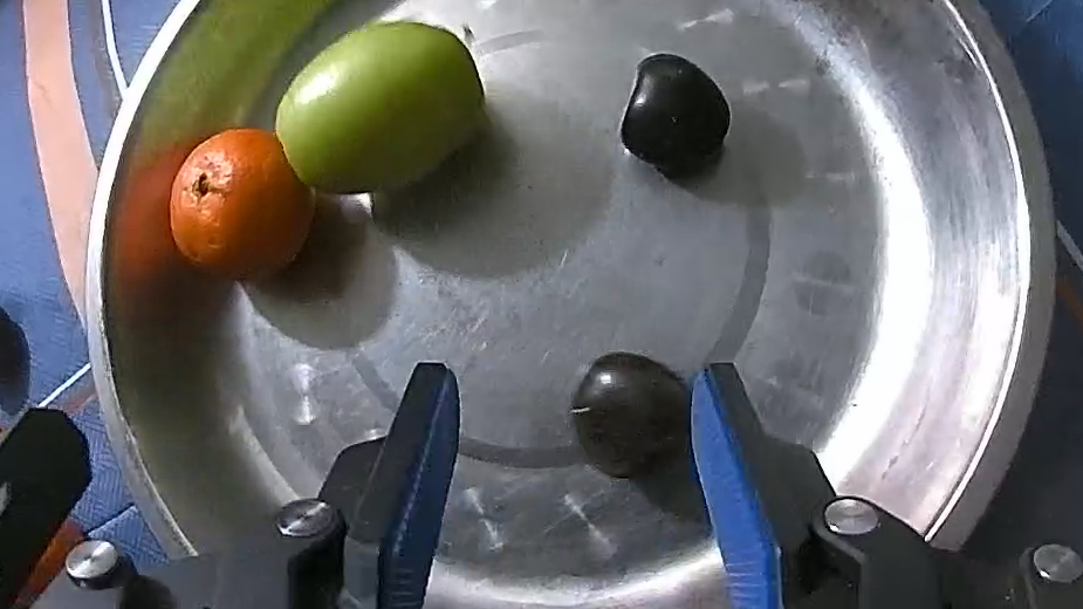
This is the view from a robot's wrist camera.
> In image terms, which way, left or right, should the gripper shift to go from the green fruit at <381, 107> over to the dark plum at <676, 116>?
right
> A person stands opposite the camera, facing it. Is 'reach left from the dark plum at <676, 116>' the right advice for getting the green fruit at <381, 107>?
no
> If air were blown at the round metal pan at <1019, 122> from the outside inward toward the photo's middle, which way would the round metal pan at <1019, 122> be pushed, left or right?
left
